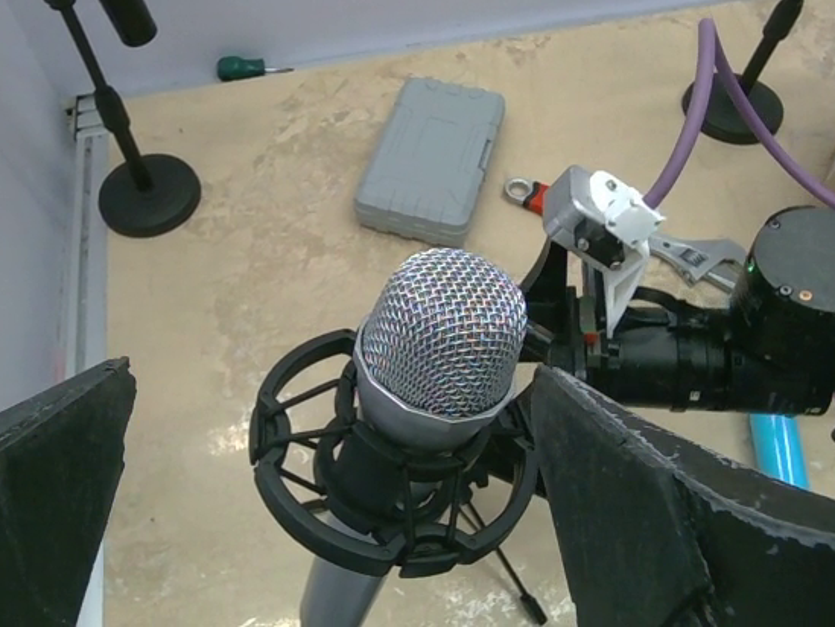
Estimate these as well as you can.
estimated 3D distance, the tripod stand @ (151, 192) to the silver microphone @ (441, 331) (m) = 0.593
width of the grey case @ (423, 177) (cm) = 11.4
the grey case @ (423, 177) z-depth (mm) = 659
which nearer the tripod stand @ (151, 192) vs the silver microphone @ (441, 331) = silver microphone
